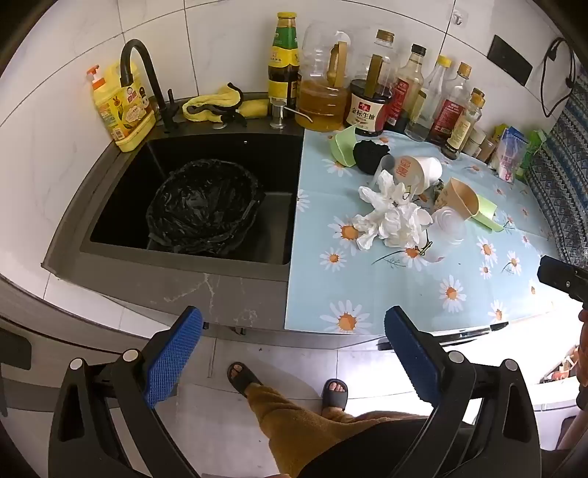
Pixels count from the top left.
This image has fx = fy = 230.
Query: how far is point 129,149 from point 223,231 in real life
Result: A straight line from point 223,231 to point 129,149 would be 13.4in long.
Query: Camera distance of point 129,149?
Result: The depth at point 129,149 is 16.4in.
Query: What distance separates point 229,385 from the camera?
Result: Relative to the camera, point 229,385 sits at a depth of 36.6in.
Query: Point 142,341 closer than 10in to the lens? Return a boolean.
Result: False
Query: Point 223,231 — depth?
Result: Measured from the camera, point 223,231 is 21.6in away.
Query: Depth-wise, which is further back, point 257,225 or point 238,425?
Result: In this photo, of point 257,225 and point 238,425, the more distant one is point 238,425.
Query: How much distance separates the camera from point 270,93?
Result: Point 270,93 appears at a camera distance of 16.8in.
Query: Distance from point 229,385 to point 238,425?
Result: Measured in 3D, the distance from point 238,425 to point 229,385 is 8.9in.
